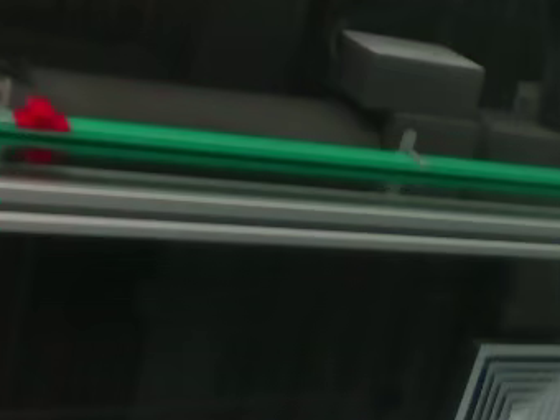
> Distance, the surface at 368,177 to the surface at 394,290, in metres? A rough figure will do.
0.68 m
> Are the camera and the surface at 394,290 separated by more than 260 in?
nope
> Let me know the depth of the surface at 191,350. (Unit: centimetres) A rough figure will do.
292 cm
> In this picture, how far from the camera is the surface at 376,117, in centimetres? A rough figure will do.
270 cm
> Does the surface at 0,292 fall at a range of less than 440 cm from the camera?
yep
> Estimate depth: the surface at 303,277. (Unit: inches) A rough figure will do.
115 in
